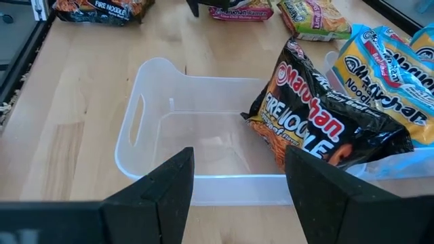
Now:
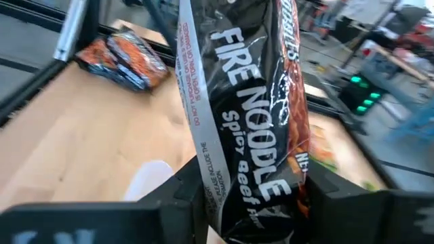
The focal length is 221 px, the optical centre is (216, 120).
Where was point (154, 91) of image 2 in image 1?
[142, 20]
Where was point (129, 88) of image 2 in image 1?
[116, 24]
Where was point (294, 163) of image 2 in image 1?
moved
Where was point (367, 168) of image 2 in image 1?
[392, 26]
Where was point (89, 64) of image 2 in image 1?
[69, 13]
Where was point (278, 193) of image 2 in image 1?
moved
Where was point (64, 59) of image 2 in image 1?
[45, 18]
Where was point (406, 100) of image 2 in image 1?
out of view
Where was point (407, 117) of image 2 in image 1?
out of view
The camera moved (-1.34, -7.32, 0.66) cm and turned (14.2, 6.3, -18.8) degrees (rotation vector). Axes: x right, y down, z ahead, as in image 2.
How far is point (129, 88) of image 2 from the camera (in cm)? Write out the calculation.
Same point in image 1: (116, 24)
Lens distortion: small
Without the rotation = (116, 24) rotated by (-14.2, -6.3, 18.8) degrees = (123, 51)
Parallax in y = 51 - 88 = -37 px
Pixels from centre = 51 - 120 = -69 px
Depth = (focal length · move down - pixels from centre · move ahead) / parallax = (221 · (-7.32) - (-69) · 0.66) / (-37) = (-1617.72 - (-45.54)) / (-37) = -1572.18 / (-37) = 42.5 cm
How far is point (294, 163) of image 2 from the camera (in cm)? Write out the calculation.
Same point in image 1: it moved, so can't triangulate
Depth by eye ≈ 6.9 cm
